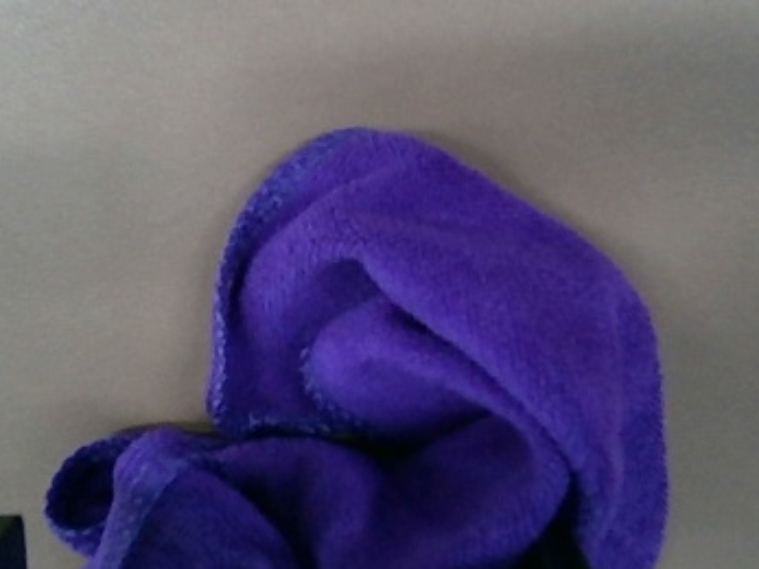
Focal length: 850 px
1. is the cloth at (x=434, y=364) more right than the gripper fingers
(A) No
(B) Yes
B
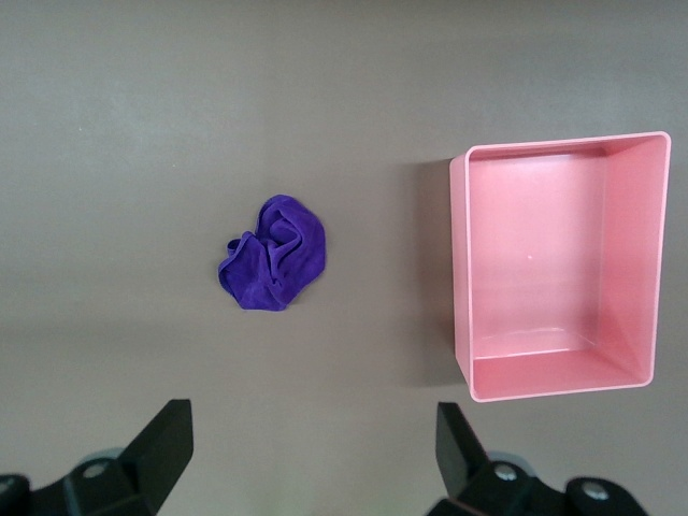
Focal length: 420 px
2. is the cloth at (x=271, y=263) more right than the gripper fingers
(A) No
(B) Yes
A
